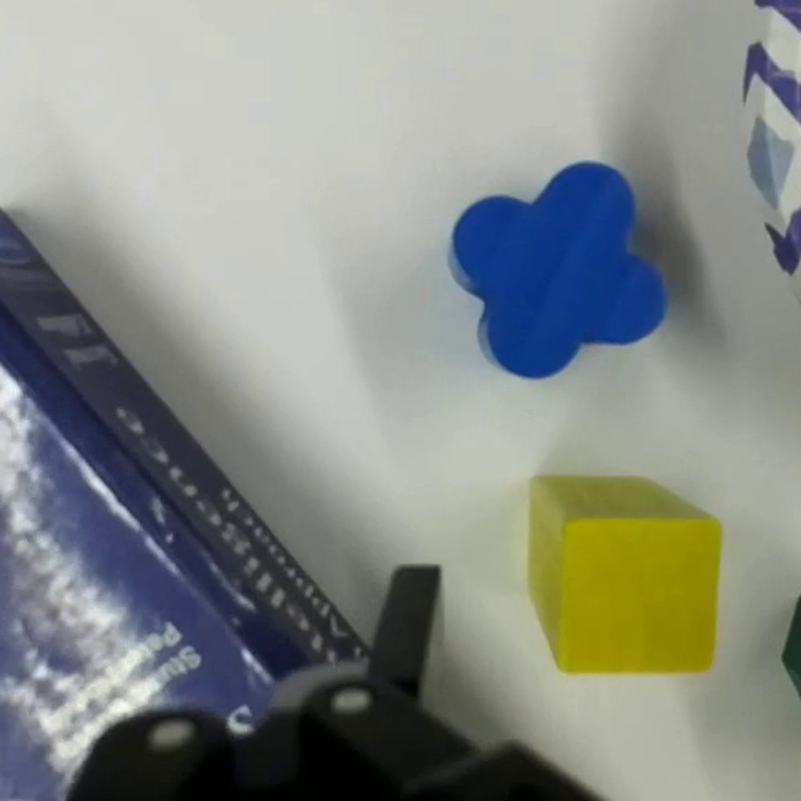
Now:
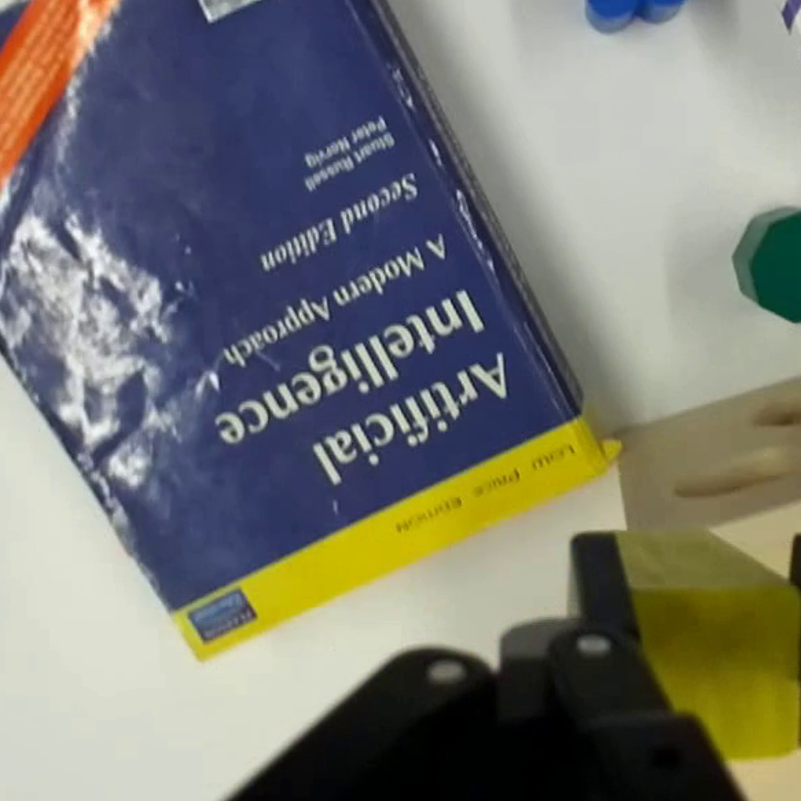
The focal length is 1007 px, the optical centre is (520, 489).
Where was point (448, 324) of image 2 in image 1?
out of view
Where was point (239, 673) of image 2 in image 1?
out of view
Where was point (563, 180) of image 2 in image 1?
[497, 595]
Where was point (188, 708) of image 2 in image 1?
out of view
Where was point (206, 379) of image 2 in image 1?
out of view
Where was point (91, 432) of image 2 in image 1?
out of view
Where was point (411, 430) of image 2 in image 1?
out of view
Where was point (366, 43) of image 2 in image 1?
[119, 508]
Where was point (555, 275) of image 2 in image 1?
[513, 736]
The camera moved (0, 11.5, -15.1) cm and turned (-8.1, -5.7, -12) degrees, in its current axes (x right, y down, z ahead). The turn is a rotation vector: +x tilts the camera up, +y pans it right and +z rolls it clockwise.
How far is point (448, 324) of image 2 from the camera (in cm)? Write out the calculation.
Match in image 1: out of view, so can't triangulate
Estimated depth ≈ 37.1 cm
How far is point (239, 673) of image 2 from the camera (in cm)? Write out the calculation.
Match in image 1: out of view, so can't triangulate
Estimated depth ≈ 47.5 cm
